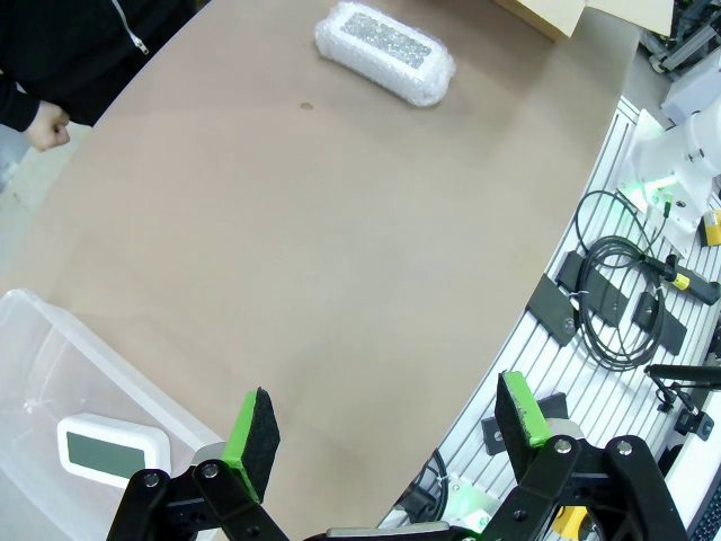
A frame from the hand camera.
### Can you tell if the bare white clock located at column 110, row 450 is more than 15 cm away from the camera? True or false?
true

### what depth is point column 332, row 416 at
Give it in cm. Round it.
Depth: 43 cm.

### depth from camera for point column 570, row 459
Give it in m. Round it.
Maybe 0.09 m.

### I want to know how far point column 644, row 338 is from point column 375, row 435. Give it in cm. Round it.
About 56 cm apart.

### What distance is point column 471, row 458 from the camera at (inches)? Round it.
Estimated at 23 in.

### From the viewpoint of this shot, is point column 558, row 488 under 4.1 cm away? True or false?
false

